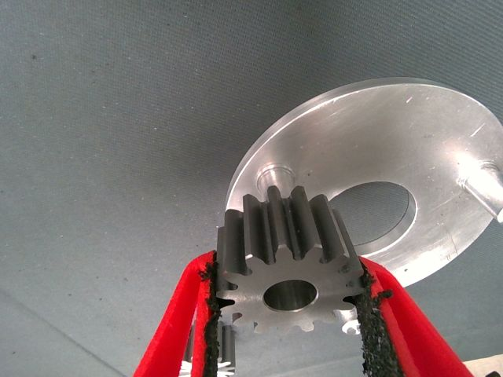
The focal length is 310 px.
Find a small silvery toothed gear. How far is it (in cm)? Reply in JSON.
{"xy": [291, 267], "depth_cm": 7.6}
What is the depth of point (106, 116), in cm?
11.2
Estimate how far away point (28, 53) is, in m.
0.098
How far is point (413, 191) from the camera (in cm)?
13.8
